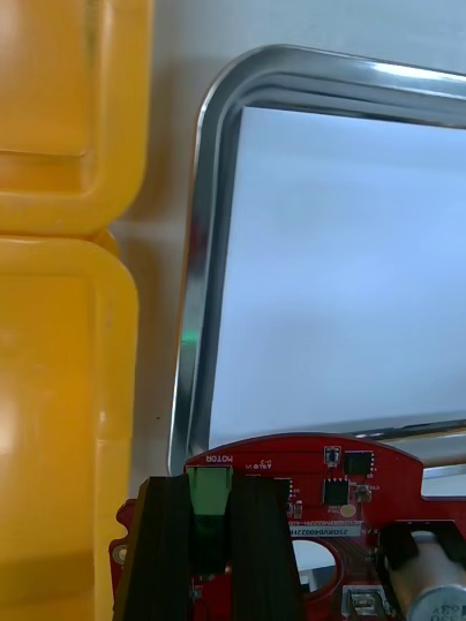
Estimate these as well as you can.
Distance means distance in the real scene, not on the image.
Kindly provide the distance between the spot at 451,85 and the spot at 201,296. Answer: 6in.
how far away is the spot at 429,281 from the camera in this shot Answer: 12in.
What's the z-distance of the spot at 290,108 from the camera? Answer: 9in.
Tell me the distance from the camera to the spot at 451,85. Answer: 8in.
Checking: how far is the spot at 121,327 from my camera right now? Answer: 7in.
